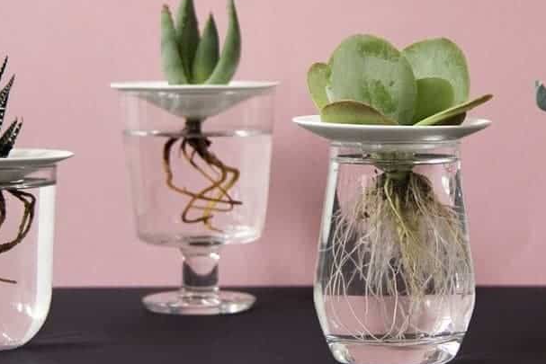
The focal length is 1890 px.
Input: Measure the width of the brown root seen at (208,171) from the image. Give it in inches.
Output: 1.6 in
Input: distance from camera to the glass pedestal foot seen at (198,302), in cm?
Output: 111.3 cm
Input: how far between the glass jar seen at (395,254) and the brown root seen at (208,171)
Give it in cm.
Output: 19.1 cm
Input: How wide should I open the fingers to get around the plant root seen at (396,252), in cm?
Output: 7.3 cm
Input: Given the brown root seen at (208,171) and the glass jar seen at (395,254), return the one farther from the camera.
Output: the brown root
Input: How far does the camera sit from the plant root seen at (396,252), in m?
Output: 0.947 m
